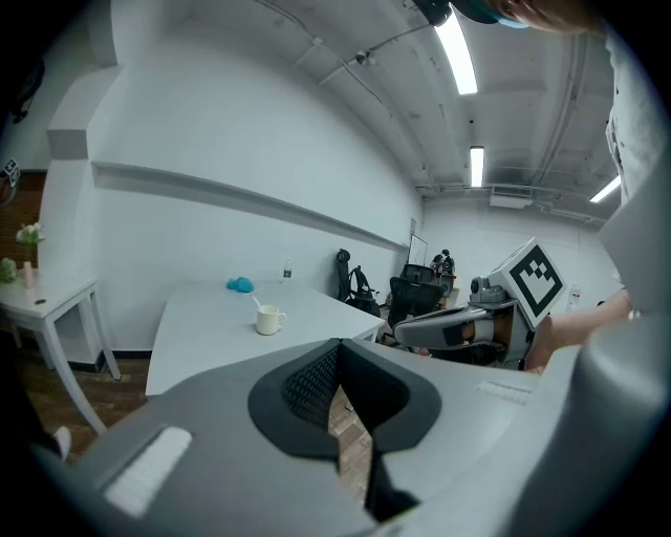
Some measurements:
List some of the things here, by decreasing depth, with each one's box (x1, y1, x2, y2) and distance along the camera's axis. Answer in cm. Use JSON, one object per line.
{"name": "whiteboard", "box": [408, 234, 428, 265], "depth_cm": 340.3}
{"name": "black office chair", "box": [388, 277, 442, 330], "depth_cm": 141.0}
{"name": "black office chair", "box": [401, 264, 434, 283], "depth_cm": 133.3}
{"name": "blue cloth", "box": [226, 277, 255, 293], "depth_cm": 90.3}
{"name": "white mug", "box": [256, 305, 287, 336], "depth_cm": 53.5}

